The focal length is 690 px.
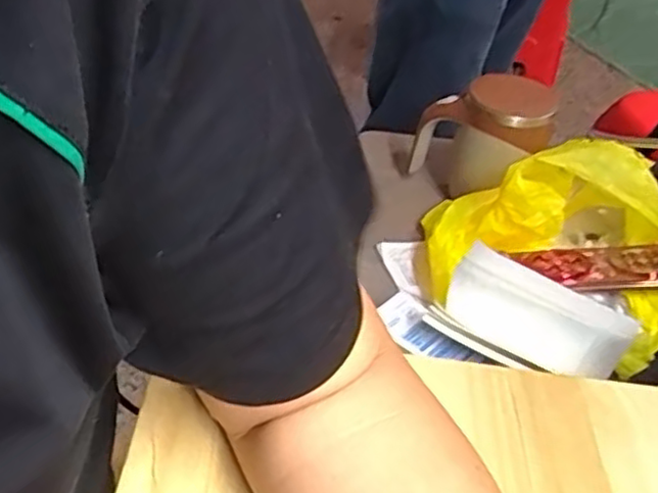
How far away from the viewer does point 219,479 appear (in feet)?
1.030

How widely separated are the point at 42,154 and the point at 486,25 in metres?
0.879

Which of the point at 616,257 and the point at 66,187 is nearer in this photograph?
the point at 66,187

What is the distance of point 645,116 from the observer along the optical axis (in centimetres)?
107.1

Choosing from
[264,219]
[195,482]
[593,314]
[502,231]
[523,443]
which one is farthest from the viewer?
[502,231]

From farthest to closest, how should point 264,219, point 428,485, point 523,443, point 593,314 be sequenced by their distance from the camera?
1. point 593,314
2. point 523,443
3. point 428,485
4. point 264,219

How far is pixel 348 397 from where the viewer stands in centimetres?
26.7

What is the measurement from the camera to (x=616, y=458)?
1.159 feet

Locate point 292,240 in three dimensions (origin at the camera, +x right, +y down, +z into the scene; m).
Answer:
(-0.012, -0.002, 0.225)

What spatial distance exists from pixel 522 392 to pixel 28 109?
0.305 meters

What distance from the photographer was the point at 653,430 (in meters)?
0.369

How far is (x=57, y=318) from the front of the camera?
7.09 inches

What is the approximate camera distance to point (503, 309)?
56.0 cm

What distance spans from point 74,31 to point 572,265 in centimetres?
59.3

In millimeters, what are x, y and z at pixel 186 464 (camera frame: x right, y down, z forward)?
(-66, 102, 314)

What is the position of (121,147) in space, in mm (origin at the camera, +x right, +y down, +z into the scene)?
(-53, -25, 170)

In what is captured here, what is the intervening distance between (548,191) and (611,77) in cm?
188.2

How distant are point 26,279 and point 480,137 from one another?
603mm

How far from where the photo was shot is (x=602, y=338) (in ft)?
1.732

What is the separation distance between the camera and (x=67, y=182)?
0.159m

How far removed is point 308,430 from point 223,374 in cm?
3.8

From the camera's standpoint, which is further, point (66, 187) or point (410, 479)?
point (410, 479)
